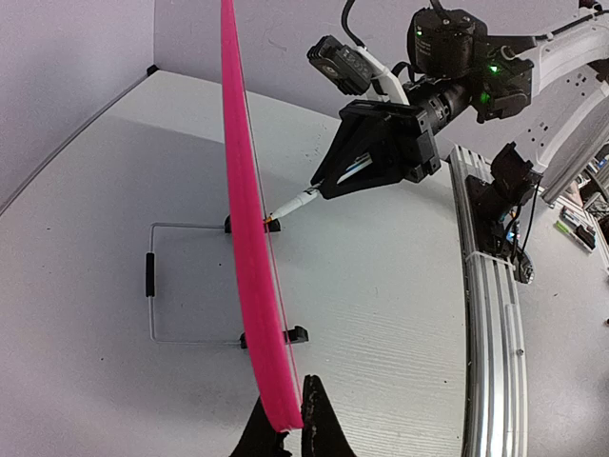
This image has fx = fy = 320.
Looking through the camera, the surface at <385, 289> is about 0.421 metres away.
The surface at <66, 86> is more remote from the camera than the surface at <65, 236> by 0.077 metres.
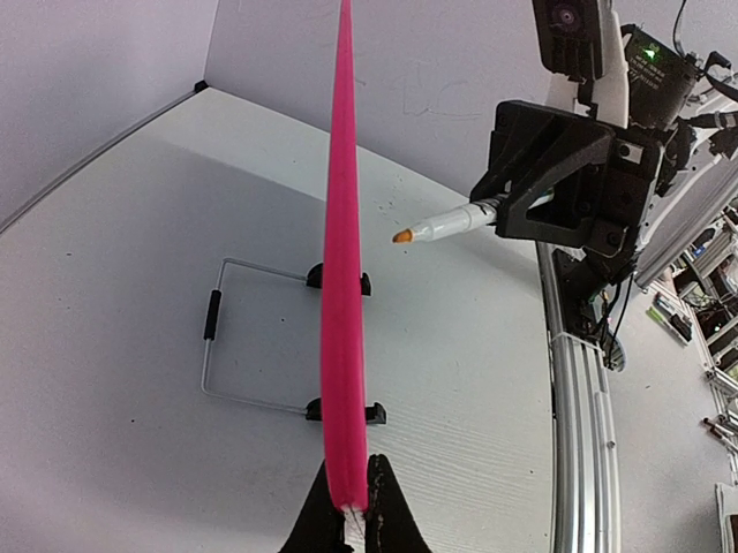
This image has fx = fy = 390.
Looking through the camera, the surface at <375, 116> is about 0.692 metres away.
The surface at <254, 22> is more remote from the camera than the surface at <163, 216> by 0.181 metres.
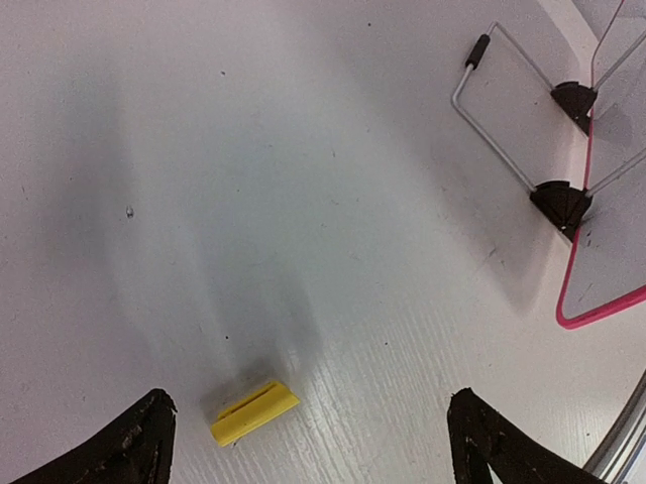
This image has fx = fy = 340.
Looking through the camera, the surface at <577, 330> is about 0.227 metres away.
The surface at <468, 187> is more remote from the camera than the surface at <402, 415> by 0.045 metres.
